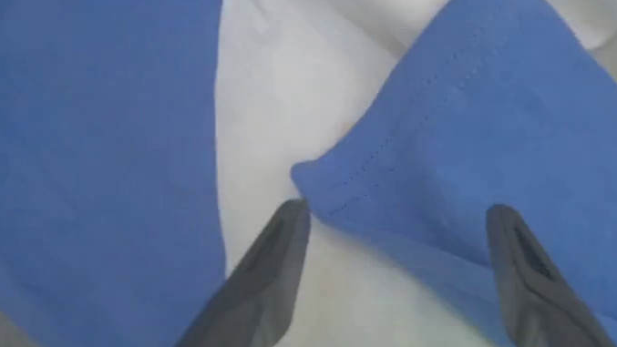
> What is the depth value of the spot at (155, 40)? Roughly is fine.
17 centimetres
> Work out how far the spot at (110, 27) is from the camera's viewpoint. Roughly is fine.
17 centimetres
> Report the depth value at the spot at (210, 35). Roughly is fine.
16 centimetres
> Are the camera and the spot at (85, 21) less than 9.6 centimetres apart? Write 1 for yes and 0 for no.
0
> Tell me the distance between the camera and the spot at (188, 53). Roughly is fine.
17 centimetres
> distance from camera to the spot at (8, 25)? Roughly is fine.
18 centimetres
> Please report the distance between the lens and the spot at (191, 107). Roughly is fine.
17 centimetres
